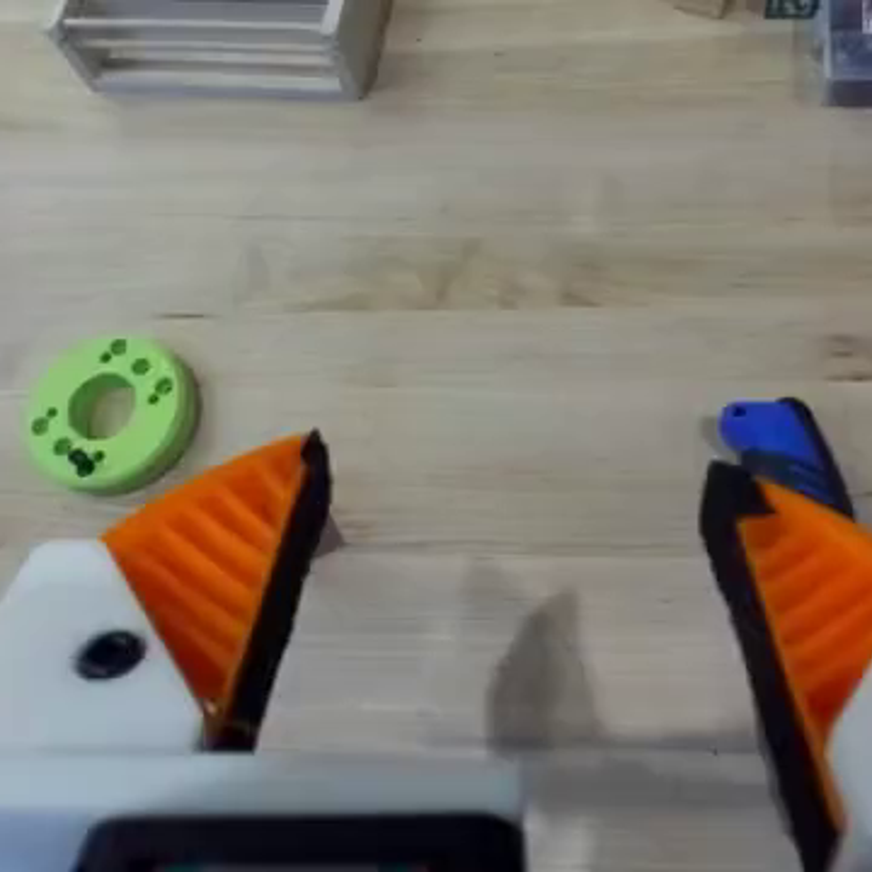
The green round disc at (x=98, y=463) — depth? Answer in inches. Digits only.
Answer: 18.1
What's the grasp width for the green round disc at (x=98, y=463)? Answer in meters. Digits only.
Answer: 0.091
